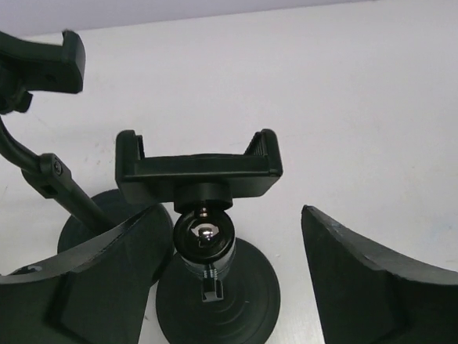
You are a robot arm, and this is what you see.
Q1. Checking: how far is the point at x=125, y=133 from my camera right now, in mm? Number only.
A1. 130

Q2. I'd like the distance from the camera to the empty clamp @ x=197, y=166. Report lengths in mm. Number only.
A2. 129

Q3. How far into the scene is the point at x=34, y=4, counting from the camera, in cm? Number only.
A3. 44

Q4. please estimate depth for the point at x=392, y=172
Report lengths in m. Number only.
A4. 0.35

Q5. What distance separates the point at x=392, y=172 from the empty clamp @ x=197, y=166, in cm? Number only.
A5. 30

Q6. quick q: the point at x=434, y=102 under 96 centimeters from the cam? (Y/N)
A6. Y

